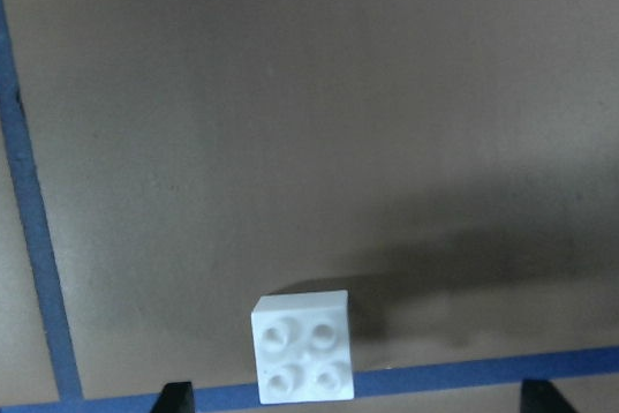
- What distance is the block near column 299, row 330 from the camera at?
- 6.7 inches, roughly.
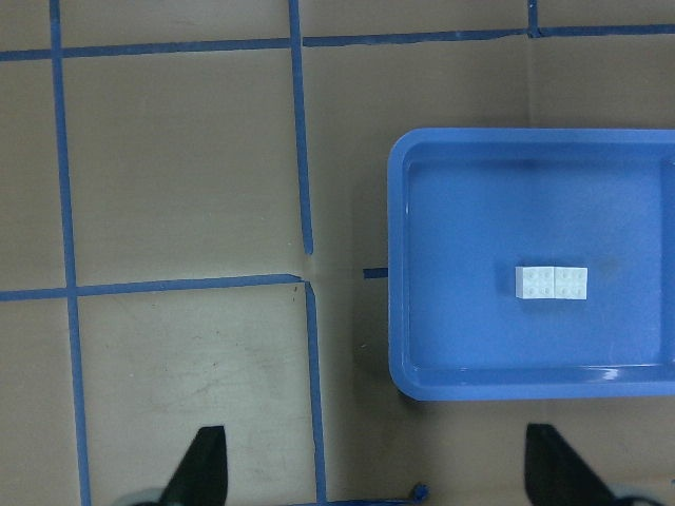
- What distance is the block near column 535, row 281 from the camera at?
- 19.3 inches, roughly.
